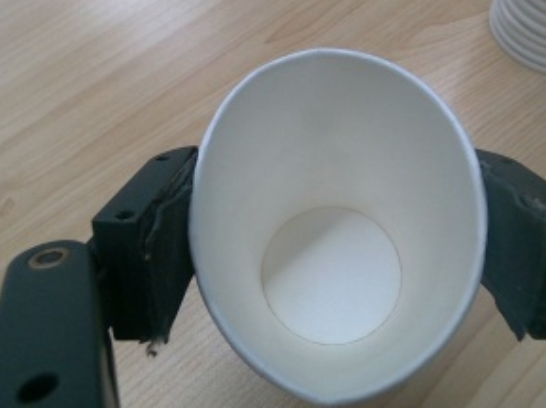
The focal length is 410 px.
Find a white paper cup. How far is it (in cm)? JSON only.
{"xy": [339, 220], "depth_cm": 13.9}
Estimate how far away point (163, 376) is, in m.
0.156
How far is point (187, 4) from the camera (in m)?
0.245
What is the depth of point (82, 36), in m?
0.244
